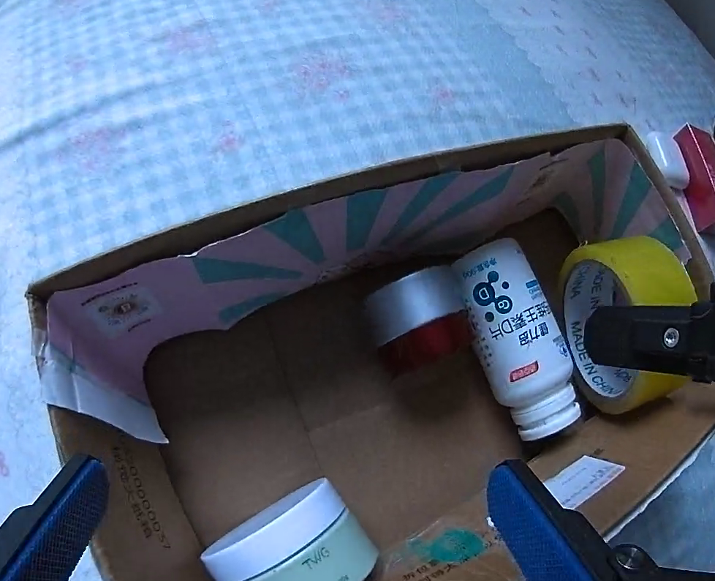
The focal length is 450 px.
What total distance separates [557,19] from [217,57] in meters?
0.362

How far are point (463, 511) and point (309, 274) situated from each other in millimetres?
144

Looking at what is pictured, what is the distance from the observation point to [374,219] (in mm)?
202

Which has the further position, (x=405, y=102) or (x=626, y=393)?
(x=405, y=102)

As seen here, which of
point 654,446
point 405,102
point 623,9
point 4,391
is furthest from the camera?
point 623,9

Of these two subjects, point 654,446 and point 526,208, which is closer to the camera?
point 654,446

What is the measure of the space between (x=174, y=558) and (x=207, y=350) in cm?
11.0

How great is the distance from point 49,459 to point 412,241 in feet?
0.775

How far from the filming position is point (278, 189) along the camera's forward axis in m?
0.271

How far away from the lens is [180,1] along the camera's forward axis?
0.318m

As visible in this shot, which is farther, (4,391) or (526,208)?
(526,208)

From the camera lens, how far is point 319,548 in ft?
0.504

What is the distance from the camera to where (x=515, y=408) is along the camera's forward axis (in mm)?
228

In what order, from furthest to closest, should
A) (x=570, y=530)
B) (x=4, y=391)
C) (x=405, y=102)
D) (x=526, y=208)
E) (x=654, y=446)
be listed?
(x=405, y=102) → (x=526, y=208) → (x=4, y=391) → (x=654, y=446) → (x=570, y=530)

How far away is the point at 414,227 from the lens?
225 millimetres

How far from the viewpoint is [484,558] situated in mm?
158

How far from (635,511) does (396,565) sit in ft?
0.364

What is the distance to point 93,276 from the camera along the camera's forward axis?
0.482 feet

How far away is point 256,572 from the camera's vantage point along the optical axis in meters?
0.145

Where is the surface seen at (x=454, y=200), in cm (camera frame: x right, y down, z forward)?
(4.7, -4.3, 21.2)

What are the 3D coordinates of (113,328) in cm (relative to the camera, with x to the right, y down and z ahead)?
(-10.9, 1.6, 18.2)

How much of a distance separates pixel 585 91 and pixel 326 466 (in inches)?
15.44

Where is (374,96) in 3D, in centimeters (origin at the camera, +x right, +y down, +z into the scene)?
(1.5, -14.0, 30.7)
